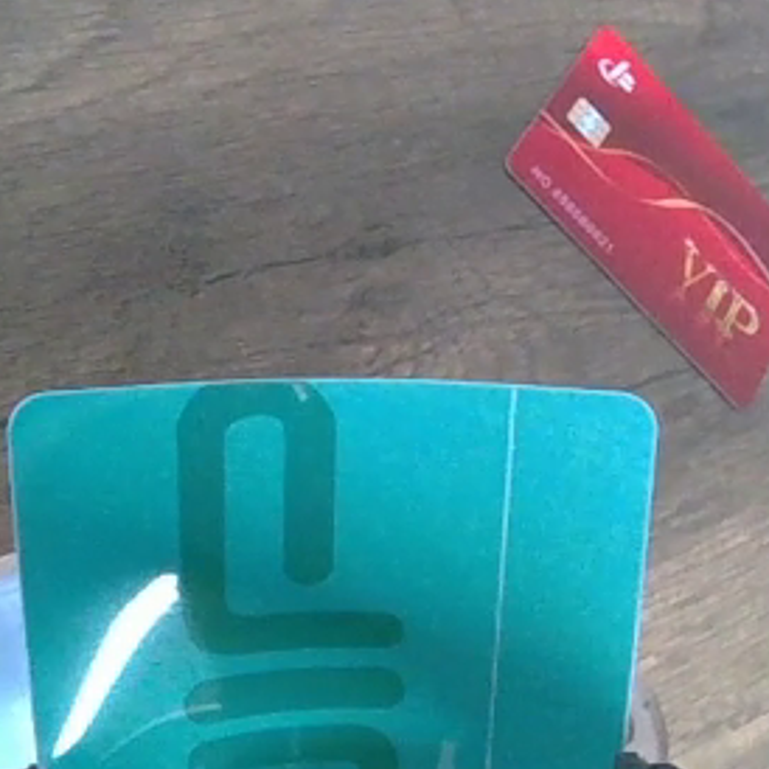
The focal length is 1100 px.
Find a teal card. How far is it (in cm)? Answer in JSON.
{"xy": [332, 613], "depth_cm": 9.2}
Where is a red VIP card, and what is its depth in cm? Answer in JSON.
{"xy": [618, 164], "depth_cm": 26.1}
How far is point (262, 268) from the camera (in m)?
0.213
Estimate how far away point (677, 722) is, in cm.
24.1
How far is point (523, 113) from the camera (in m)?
0.250
